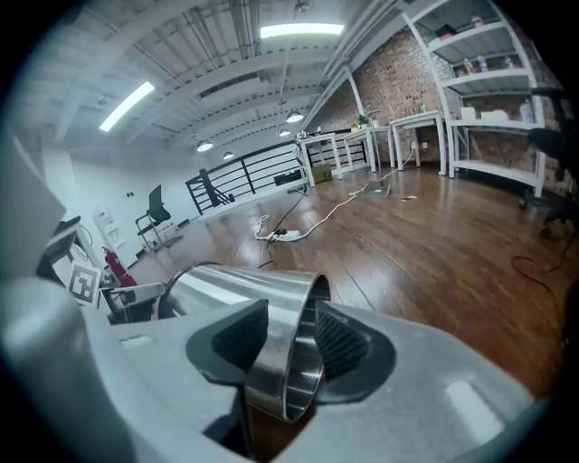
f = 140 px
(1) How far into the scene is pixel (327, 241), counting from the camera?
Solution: approximately 64.1cm
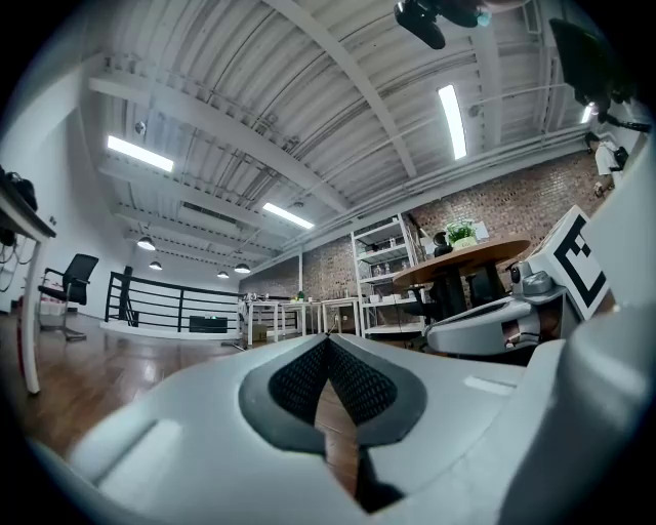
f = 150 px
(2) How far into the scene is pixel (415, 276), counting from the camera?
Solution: approximately 92.0cm
